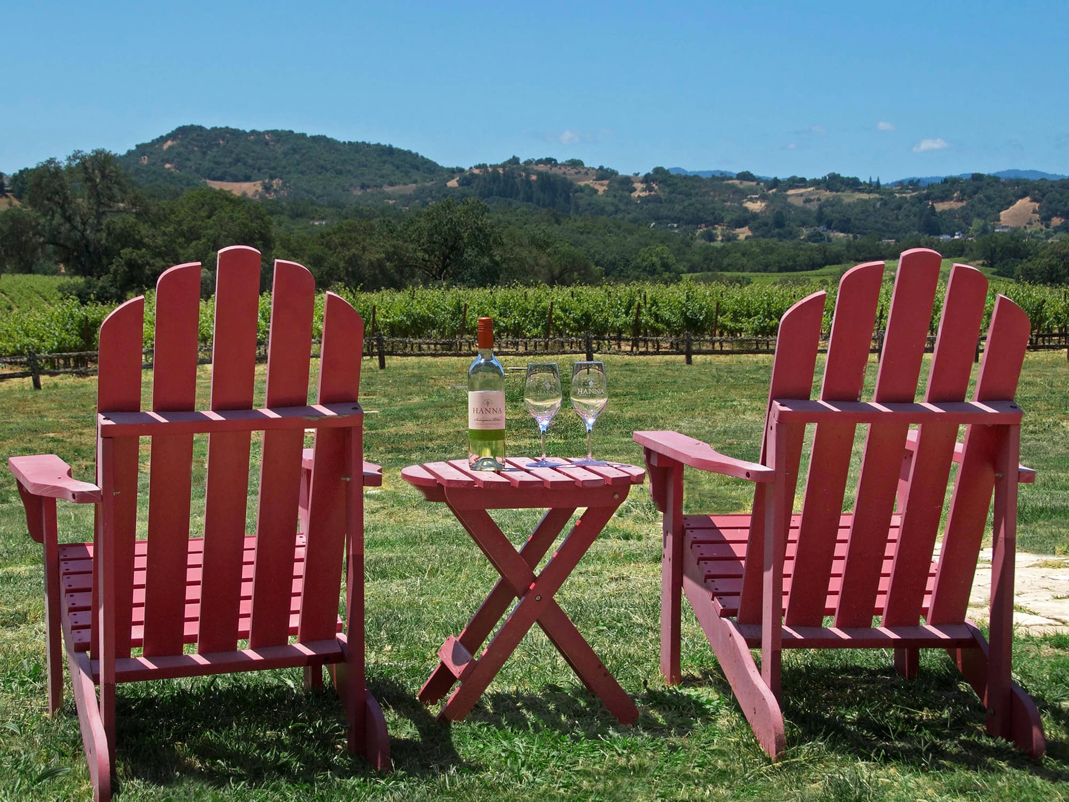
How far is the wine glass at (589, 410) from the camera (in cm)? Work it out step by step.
Edges: (588, 360), (588, 463)
Physical size ≈ 30.3 cm
Size in the image = 463 - 360 = 103 px
Focal length ≈ 910 px
Distance = focal length · physical size / size in the image = 910 · 30.3 / 103 = 267.7 cm
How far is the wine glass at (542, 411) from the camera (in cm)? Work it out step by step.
Edges: (543, 363), (543, 460)
Physical size ≈ 28.3 cm
Size in the image = 460 - 363 = 97 px
Distance = focal length · physical size / size in the image = 910 · 28.3 / 97 = 265.5 cm
